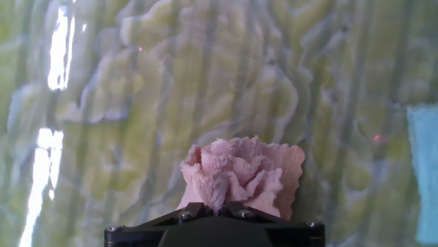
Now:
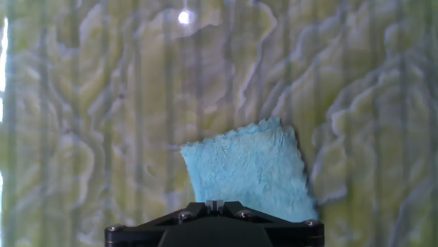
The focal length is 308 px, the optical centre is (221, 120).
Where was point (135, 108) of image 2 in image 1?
[358, 48]
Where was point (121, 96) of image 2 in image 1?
[344, 29]
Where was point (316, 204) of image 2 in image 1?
out of view
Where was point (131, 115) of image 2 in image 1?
[351, 56]
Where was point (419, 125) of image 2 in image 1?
out of view
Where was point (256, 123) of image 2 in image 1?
out of view
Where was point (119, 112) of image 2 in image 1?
[338, 49]
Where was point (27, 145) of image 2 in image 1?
[222, 69]
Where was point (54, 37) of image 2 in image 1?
out of view
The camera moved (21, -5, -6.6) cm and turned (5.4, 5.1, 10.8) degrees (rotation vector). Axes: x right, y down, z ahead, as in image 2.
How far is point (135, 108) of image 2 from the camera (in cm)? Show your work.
Same point in image 1: (358, 48)
Lens distortion: small
Without the rotation = (358, 48) rotated by (-5.4, -5.1, -10.8) degrees = (312, 59)
Parallax in x = 312 − 135 = 177 px
Pixels from centre = 312 − 221 = 91 px
Depth = (focal length × move right − pixels from centre × move ahead) / parallax = (308 × 21 − 91 × (-6.6)) / 177 = (6468 − (-600.6)) / 177 = 7068.6 / 177 = 39.9 cm
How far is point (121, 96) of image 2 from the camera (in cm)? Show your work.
Same point in image 1: (344, 29)
Lens distortion: small
Without the rotation = (344, 29) rotated by (-5.4, -5.1, -10.8) degrees = (295, 44)
Parallax in x = 295 − 121 = 174 px
Pixels from centre = 295 − 221 = 74 px
Depth = (focal length × move right − pixels from centre × move ahead) / parallax = (308 × 21 − 74 × (-6.6)) / 174 = (6468 − (-488.4)) / 174 = 6956.4 / 174 = 40.0 cm
